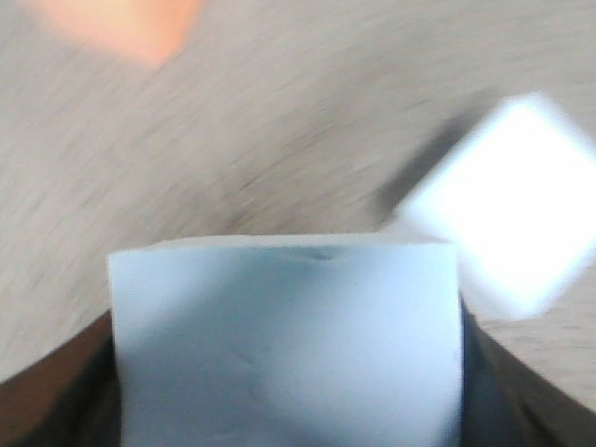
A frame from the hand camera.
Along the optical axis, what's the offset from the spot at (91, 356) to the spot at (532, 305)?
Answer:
Around 10.8 cm.
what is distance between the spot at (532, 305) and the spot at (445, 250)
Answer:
Around 12.2 cm.
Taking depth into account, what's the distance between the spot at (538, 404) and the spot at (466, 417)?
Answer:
Around 1.6 cm.
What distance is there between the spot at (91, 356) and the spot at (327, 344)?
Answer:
Around 3.7 cm.
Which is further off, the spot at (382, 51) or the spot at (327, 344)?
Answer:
The spot at (382, 51).
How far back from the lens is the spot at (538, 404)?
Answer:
Around 7.8 cm.
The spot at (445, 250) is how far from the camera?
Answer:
Around 9.2 cm.
